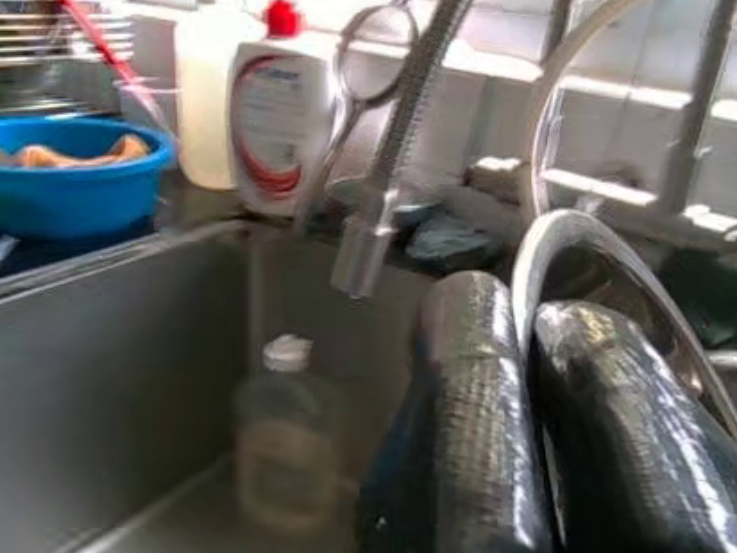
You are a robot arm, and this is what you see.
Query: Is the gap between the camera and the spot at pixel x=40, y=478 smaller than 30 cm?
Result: No.
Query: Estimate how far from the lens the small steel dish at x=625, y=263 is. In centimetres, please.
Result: Roughly 16.6 cm.
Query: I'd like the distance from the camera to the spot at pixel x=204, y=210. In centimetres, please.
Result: Roughly 61.6 cm.
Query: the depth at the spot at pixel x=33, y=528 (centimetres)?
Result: Roughly 51.9 cm.
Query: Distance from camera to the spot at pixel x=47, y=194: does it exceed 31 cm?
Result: Yes.
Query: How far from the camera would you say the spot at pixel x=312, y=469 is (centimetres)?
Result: Roughly 57.5 cm.
